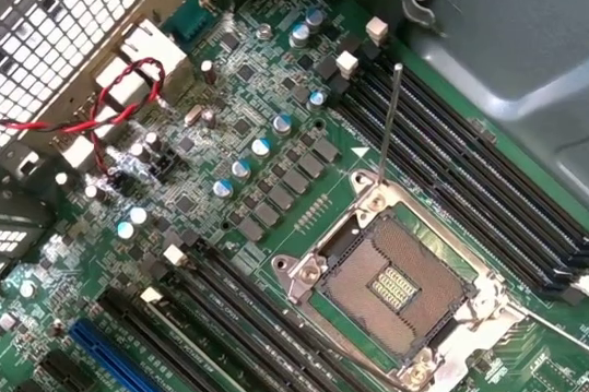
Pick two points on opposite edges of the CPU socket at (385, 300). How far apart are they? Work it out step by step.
Actual span ≈ 7.9 cm
Endpoints: (337, 351), (451, 231)
Span in pixels = √((451 − 337)² + (351 − 231)²) = 166 px
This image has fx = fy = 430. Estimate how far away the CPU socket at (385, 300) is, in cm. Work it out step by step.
Distance from the camera = focal length × actual span / span in pixels = 430 × 7.9 / 166 = 20.5 cm
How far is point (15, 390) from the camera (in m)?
0.201
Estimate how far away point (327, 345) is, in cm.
20.7
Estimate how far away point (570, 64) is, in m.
0.156
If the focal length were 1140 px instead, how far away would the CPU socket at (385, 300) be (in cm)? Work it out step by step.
Distance from the camera = focal length × actual span / span in pixels = 1140 × 7.9 / 166 = 54.3 cm
